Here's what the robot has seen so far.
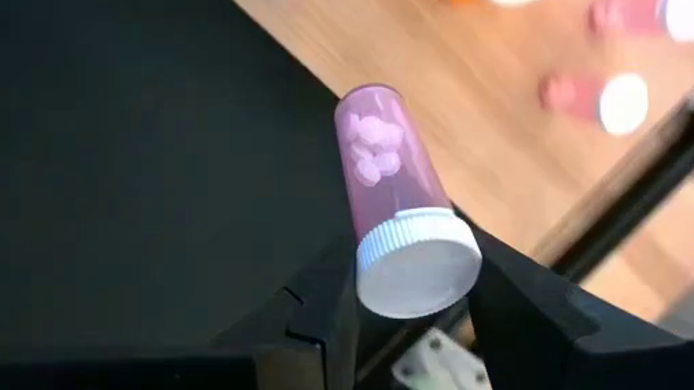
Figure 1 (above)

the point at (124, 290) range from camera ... 321 millimeters
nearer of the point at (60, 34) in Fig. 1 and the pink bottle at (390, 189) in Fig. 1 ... The pink bottle at (390, 189) in Fig. 1
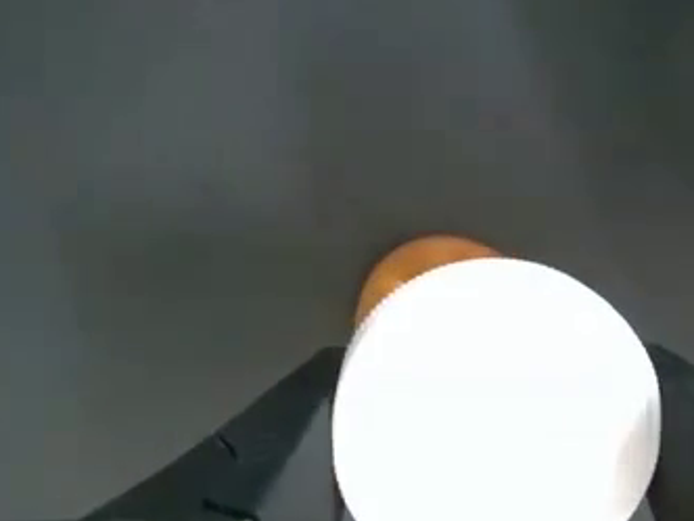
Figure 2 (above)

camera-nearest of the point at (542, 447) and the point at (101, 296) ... The point at (542, 447)
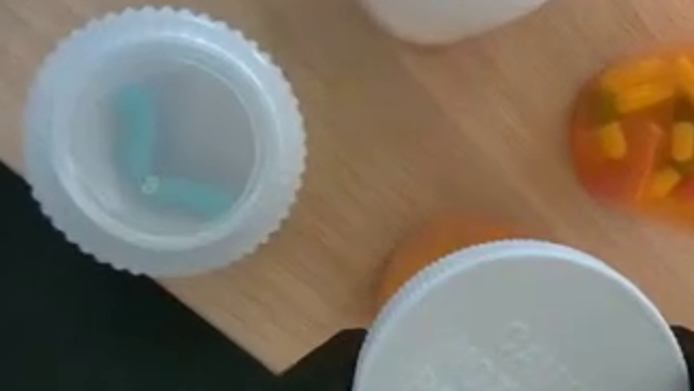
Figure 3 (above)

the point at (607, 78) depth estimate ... 147 millimeters
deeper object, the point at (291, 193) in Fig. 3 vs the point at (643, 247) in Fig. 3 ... The point at (643, 247) in Fig. 3
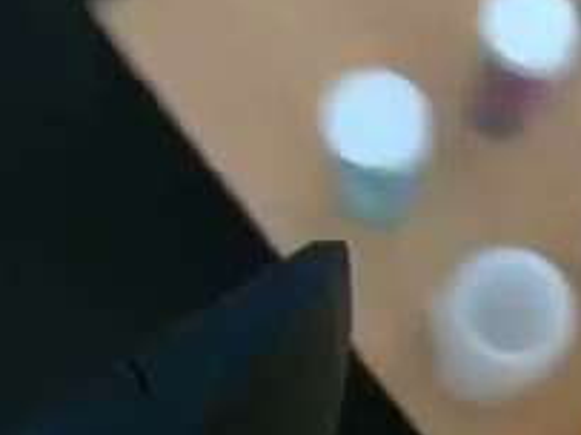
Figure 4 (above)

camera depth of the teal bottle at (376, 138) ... 229 millimeters
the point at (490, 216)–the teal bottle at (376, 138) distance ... 69 millimeters
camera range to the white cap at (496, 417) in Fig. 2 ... 86 millimeters
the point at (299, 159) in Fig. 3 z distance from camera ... 88 millimeters
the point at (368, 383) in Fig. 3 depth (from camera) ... 88 millimeters
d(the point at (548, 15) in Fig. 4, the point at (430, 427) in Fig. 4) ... 120 millimeters
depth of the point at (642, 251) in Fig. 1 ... 362 millimeters
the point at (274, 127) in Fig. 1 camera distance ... 296 millimeters
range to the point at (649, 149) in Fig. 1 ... 322 millimeters
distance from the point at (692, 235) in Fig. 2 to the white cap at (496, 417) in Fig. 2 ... 91 millimeters
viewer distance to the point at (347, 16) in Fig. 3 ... 146 millimeters
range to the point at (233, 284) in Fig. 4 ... 328 millimeters
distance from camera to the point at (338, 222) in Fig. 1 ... 323 millimeters
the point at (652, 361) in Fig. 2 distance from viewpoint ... 93 millimeters
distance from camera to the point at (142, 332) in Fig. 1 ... 333 millimeters
